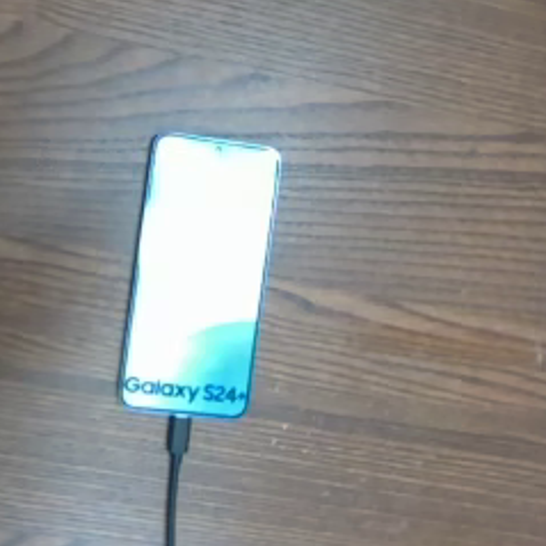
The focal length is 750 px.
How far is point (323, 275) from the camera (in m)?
0.45
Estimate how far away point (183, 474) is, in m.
0.43
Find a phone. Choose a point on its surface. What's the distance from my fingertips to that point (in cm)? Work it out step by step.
Where the fingertips would meet: pixel (163, 444), depth ≈ 9.5 cm
Phone: pixel (202, 263), depth ≈ 42.6 cm
Ahead = object depth - fingertip depth = 42.6 - 9.5 = 33.1 cm
Right of the fingertips ≈ 1.9 cm
Down from the fingertips ≈ 1.3 cm
Total distance = √(ahead² + right² + down²) = √(33.1² + 1.9² + 1.3²) = 33.2 cm
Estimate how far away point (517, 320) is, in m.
0.47
